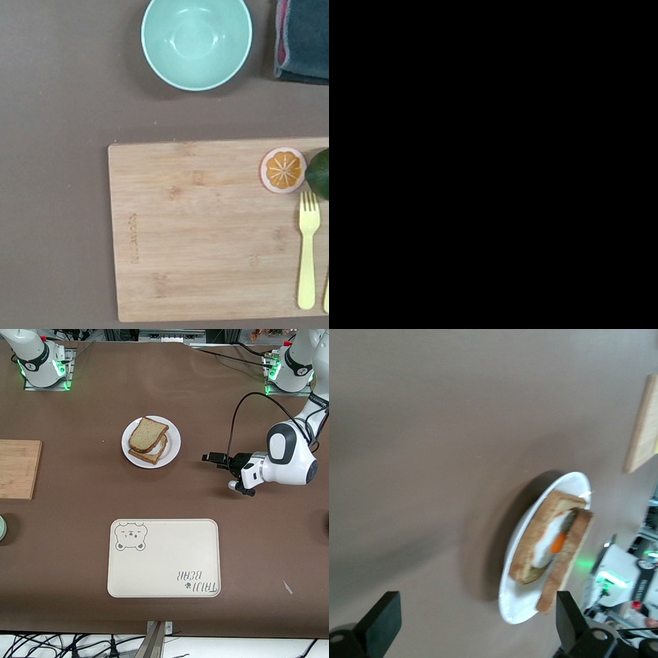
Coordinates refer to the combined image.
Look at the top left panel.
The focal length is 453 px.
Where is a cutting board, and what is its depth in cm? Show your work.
Location: (245, 230)
Edges: (242, 140), (246, 319)
Apparent span = √((246 - 242)² + (319 - 140)²) = 179 px
Real span ≈ 23.7 cm
Distance = focal length · real span / apparent span = 453 · 23.7 / 179 = 60.0 cm
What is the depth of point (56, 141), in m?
0.568
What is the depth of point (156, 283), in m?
0.590
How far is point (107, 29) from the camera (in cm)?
54.0
